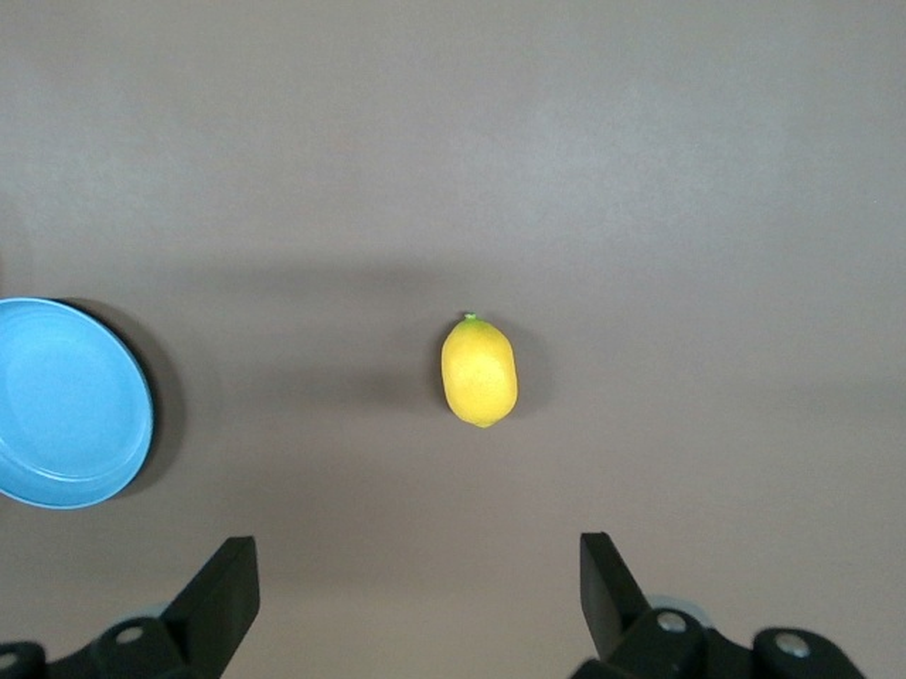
From the image, estimate how long the lemon really is. Report lengths in m. No need to be exact. Use a full sentence. A ruler laid along the lemon would read about 0.09 m.
Which has the larger depth value, the blue plate or the lemon? Use a full sentence. Of the blue plate and the lemon, the one sitting further away is the blue plate.
To grasp the lemon, what opening width is needed? Report lengths in m. No need to be exact. Tell me briefly. The width across the lemon works out to 0.06 m.
